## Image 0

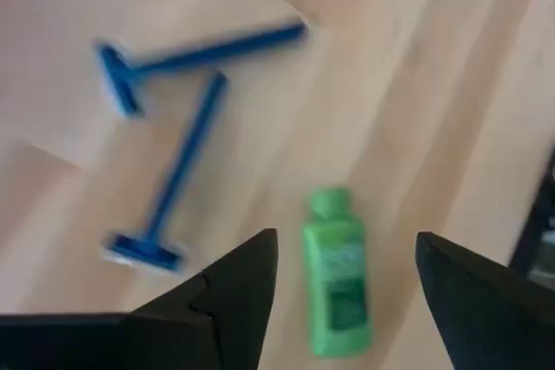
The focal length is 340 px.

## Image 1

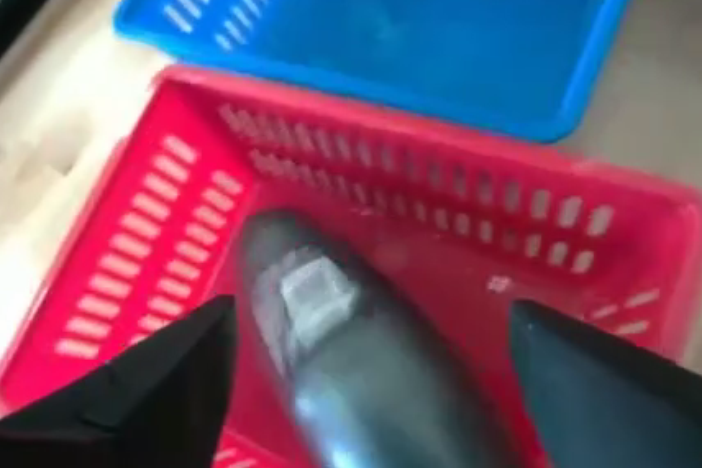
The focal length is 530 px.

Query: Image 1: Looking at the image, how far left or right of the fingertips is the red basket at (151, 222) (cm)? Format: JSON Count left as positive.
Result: {"left_cm": 6.8}
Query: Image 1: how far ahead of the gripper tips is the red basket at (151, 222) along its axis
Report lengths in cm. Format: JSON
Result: {"answer_cm": 7.0}
